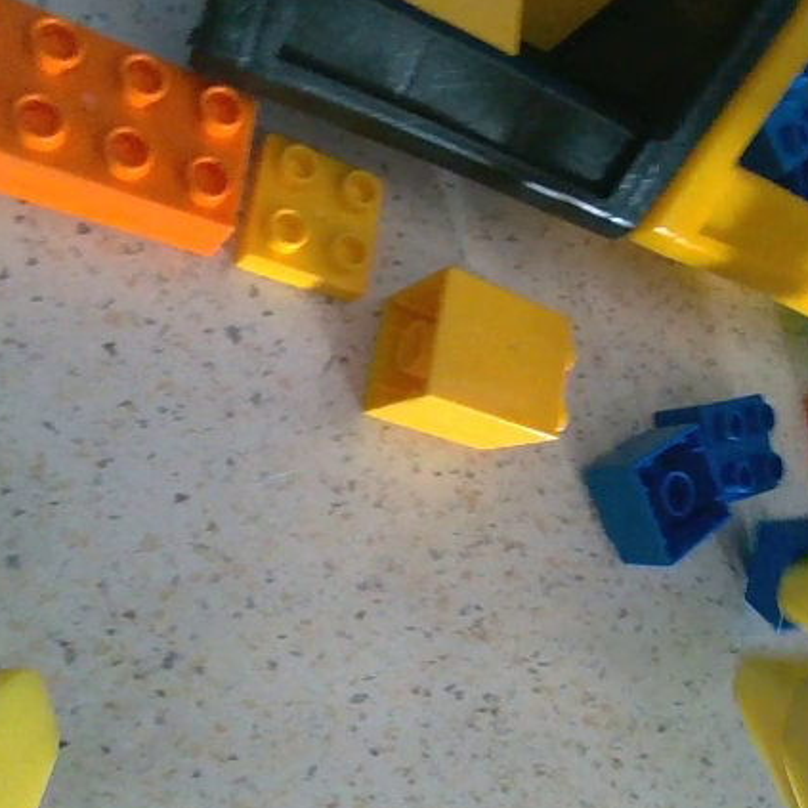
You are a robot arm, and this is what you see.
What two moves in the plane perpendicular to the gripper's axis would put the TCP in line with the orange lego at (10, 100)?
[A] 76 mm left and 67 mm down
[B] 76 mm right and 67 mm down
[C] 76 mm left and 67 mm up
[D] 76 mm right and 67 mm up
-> [C] 76 mm left and 67 mm up
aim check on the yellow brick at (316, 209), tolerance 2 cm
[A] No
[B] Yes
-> [A] No
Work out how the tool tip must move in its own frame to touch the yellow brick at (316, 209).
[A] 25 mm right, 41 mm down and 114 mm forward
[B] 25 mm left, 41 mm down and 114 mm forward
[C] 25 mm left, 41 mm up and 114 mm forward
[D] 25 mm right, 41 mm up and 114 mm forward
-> [C] 25 mm left, 41 mm up and 114 mm forward
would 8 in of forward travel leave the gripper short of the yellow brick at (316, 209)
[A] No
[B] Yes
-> [A] No
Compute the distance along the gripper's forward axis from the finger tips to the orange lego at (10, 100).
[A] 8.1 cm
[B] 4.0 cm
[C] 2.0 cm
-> [A] 8.1 cm
